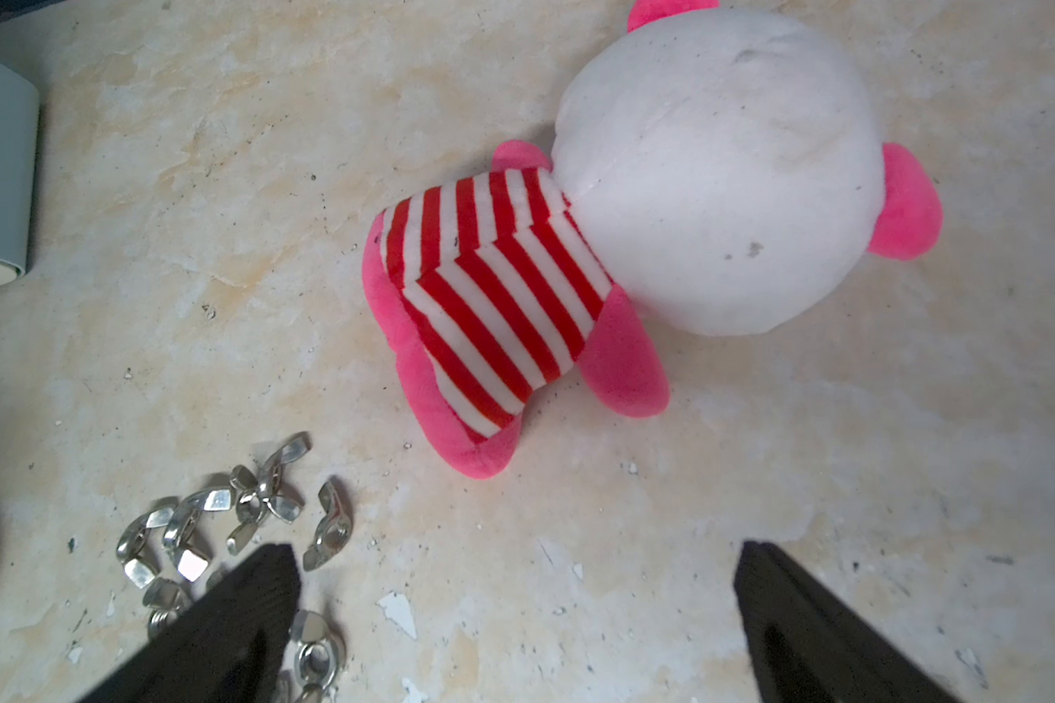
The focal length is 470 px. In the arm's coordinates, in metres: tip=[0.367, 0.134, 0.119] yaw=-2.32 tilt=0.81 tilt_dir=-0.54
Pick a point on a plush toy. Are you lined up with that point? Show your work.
Plush toy: at (721, 188)
Going straight down, the gripper lands at: (552, 521)
Gap right in the picture ≈ 0.061 m
Gap up in the picture ≈ 0.092 m
Picture right, in the arm's axes = (cos(yaw), sin(yaw)) = (cos(-2.32), sin(-2.32)) = (-0.681, -0.732)
Picture up, in the arm's axes = (-sin(yaw), cos(yaw)) = (0.732, -0.681)
Move = gap right × picture right + gap up × picture up = 0.061 × (-0.681, -0.732) + 0.092 × (0.732, -0.681) = (0.026, -0.107) m
Target = tip + move = (0.367, 0.134) + (0.026, -0.107) = (0.393, 0.027) m
Distance to move = √(0.026² + (-0.107)²) = 0.110 m
Lined up (within 0.02 m)? 0.110 ≥ 0.02, so no
